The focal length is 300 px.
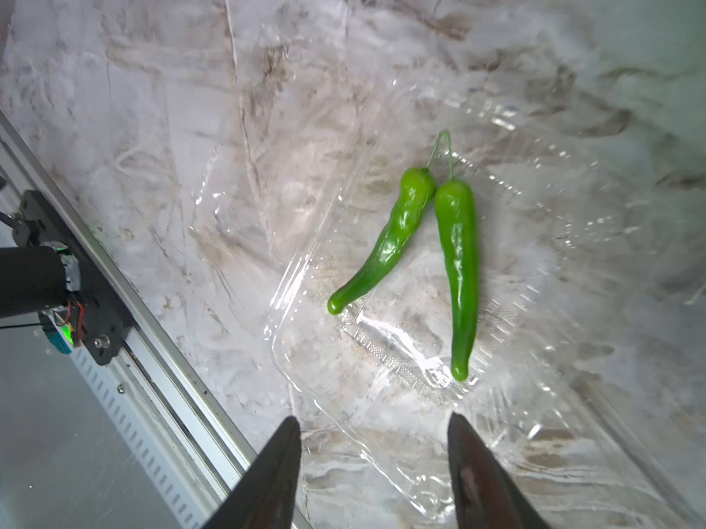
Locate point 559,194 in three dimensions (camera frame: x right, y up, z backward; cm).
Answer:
(11.5, 3.7, -15.6)

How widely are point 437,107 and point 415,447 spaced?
212 mm

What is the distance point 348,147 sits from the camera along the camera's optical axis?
20.3 cm

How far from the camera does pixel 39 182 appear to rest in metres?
0.354

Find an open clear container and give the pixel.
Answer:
[397,339]

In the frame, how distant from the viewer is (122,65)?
0.931 feet

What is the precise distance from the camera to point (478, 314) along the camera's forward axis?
0.591 ft

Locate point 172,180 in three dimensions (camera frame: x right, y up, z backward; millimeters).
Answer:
(-157, 69, -273)

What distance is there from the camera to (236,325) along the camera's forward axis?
260 millimetres

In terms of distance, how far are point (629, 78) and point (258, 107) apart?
0.230 metres

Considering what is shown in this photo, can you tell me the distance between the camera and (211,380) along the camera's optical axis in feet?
0.915

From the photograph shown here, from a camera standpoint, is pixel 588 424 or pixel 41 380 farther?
pixel 41 380

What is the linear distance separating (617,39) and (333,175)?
170 mm

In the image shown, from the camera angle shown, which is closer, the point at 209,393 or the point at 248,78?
the point at 248,78

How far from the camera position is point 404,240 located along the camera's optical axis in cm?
17.7

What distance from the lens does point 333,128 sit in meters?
0.206

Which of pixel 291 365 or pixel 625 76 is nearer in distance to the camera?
pixel 625 76

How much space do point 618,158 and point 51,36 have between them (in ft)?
1.653
